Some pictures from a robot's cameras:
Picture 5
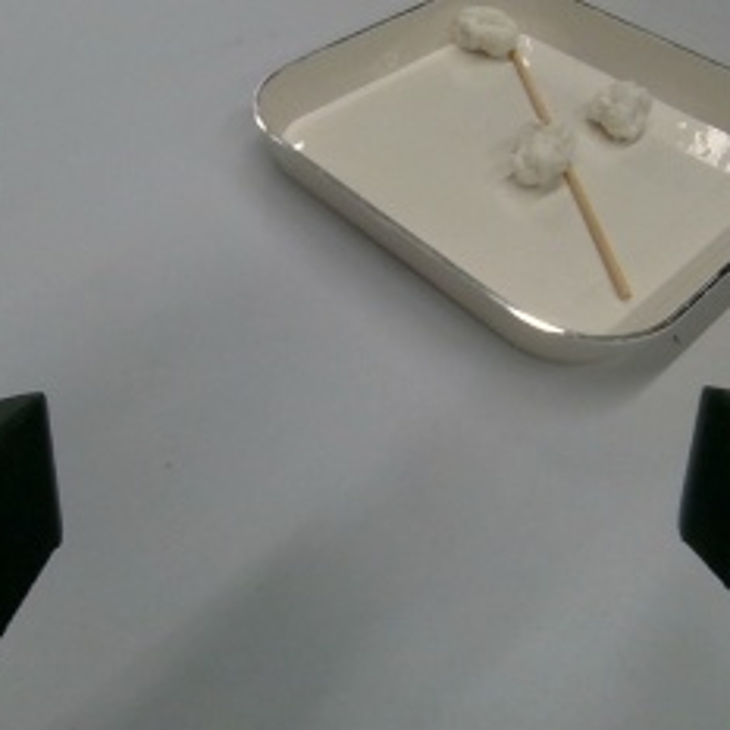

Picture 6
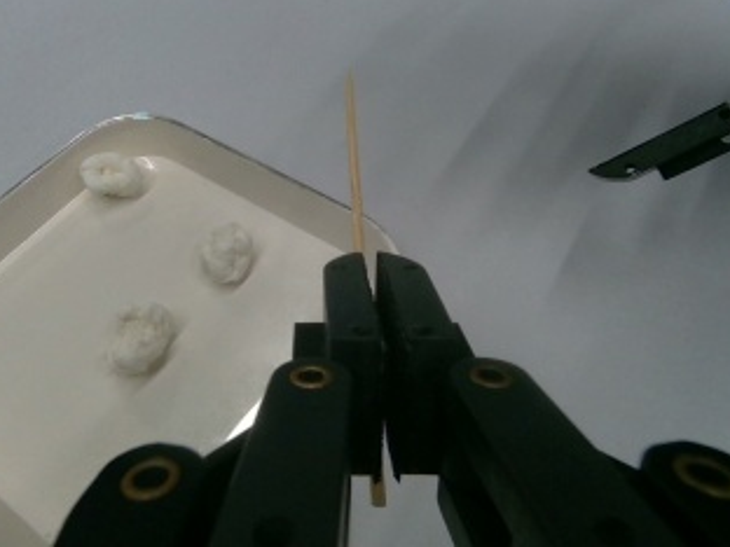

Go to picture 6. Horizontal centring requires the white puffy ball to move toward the right.
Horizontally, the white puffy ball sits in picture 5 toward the right.
